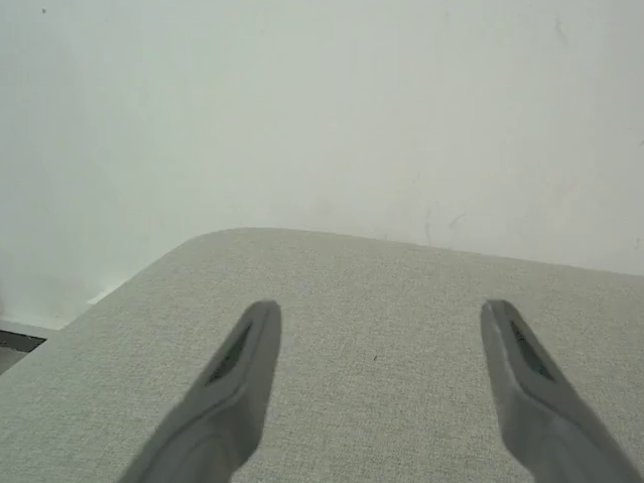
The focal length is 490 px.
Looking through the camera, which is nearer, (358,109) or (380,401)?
(380,401)

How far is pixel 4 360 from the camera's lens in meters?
1.00

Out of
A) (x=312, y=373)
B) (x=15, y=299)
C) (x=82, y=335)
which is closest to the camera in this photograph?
(x=312, y=373)

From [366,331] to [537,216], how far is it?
356 mm

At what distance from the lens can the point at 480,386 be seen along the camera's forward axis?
0.29 m

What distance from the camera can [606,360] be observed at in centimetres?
31.2

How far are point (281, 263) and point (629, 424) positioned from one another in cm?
32.9

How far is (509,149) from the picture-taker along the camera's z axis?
1.910ft

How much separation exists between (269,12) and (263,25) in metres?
0.02

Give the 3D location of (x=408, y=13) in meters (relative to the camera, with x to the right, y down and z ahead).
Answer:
(0.098, -0.256, 0.563)

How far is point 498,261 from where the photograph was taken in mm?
498

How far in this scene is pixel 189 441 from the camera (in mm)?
72

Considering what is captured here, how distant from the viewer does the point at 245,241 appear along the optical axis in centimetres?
56.0

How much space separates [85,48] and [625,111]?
2.264 ft

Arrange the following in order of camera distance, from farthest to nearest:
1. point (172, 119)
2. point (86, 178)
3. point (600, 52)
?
point (86, 178), point (172, 119), point (600, 52)

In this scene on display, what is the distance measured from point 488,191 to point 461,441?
16.41 inches

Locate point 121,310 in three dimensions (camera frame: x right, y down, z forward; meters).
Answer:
(-0.165, 0.058, 0.435)

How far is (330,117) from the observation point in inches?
25.36

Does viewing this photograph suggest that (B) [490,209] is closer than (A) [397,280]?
No

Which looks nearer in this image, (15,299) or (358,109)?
(358,109)

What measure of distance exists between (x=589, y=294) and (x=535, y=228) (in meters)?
0.21

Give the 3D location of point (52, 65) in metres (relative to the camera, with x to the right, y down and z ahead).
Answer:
(-0.365, -0.241, 0.747)

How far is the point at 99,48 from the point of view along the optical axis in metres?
0.71
